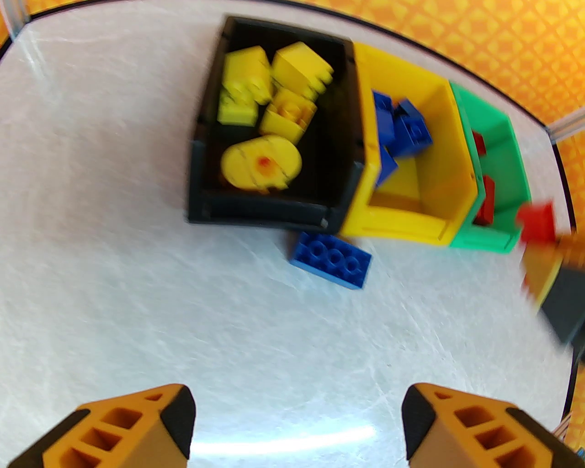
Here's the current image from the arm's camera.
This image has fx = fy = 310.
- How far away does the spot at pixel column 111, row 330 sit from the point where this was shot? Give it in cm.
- 21.1 centimetres
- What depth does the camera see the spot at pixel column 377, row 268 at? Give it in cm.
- 28.3 centimetres
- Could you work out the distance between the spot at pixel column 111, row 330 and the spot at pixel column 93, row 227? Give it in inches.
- 3.5 inches
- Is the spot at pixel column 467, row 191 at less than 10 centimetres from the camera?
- no
